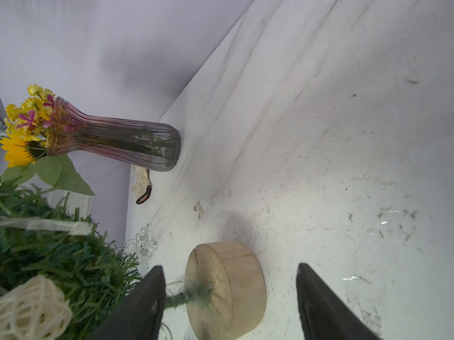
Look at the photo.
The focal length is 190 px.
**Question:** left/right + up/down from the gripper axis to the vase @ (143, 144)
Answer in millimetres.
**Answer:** left: 173 / down: 48

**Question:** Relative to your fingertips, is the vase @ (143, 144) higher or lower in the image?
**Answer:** higher

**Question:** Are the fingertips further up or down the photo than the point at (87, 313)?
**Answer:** up

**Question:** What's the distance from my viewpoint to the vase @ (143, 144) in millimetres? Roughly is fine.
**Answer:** 384

